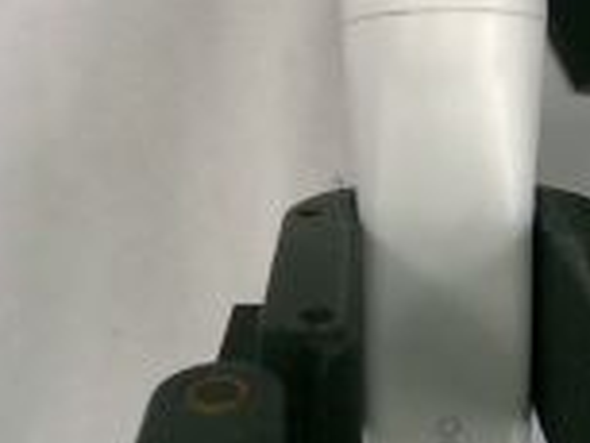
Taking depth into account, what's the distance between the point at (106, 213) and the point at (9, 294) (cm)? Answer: 2.2
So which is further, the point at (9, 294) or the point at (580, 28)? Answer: point at (9, 294)
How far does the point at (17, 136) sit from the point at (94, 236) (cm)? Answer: 2.3
